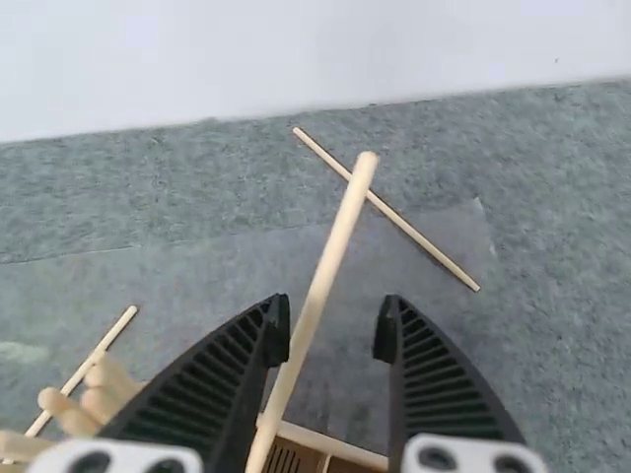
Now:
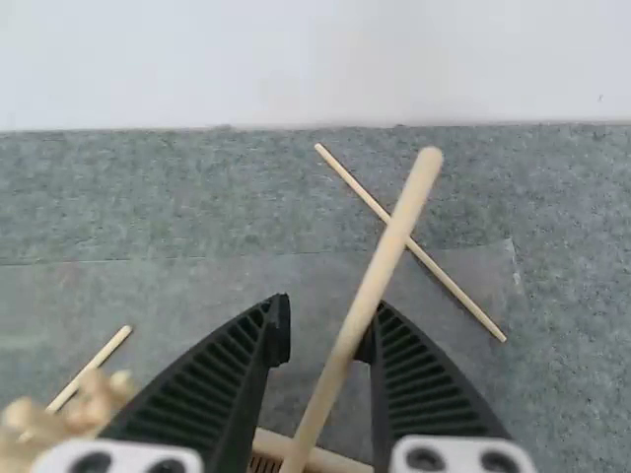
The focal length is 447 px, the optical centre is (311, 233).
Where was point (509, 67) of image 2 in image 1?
[465, 39]
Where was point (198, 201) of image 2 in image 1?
[190, 189]
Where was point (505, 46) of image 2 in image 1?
[458, 20]
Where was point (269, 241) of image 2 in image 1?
[257, 220]
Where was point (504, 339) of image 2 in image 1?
[478, 288]
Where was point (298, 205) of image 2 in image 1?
[281, 185]
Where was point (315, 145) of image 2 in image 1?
[294, 129]
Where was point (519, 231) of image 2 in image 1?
[488, 190]
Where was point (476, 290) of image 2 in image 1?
[451, 247]
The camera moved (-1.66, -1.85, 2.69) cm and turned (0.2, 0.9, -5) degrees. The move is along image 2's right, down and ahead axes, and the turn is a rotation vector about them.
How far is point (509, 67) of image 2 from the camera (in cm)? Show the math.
Same point in image 1: (465, 39)
Lens distortion: small
Without the rotation = (465, 39) rotated by (-0.2, -0.9, 5) degrees = (473, 56)
Disparity in x = 473 - 509 = -36 px
Pixels from centre = 473 - 311 = 162 px
Depth = (focal length · move right - pixels from centre · move ahead) / disparity = (447 · (-1.66) - 162 · 2.69) / (-36) = (-742.02 - 435.78) / (-36) = -1177.8 / (-36) = 32.7 cm
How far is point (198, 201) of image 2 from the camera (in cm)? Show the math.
Same point in image 1: (190, 189)
Lens distortion: small
Without the rotation = (190, 189) rotated by (-0.2, -0.9, 5) degrees = (187, 180)
Disparity in y = 180 - 201 = -21 px
Pixels from centre = 180 - 233 = -53 px
Depth = (focal length · move down - pixels from centre · move ahead) / disparity = (447 · (-1.85) - (-53) · 2.69) / (-21) = (-826.95 - (-142.57)) / (-21) = -684.38 / (-21) = 32.6 cm
